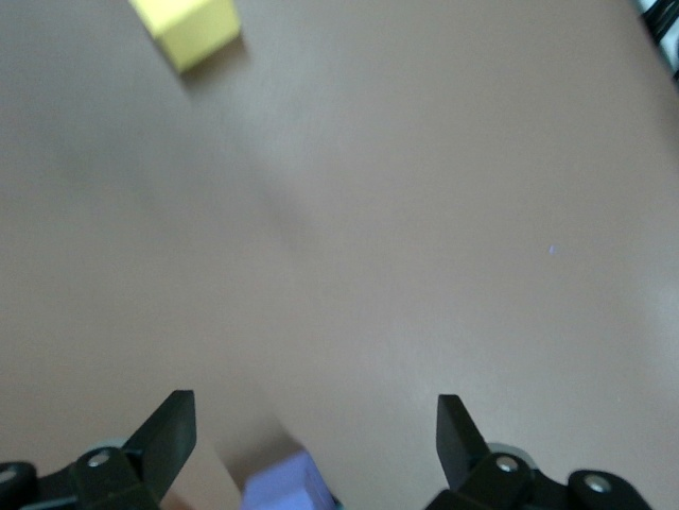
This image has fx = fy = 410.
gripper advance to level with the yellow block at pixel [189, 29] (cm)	16.7
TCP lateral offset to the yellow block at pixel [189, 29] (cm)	10.7 left
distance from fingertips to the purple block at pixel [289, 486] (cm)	19.4
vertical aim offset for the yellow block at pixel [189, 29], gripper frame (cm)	22.4 up
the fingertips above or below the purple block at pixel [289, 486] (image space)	above
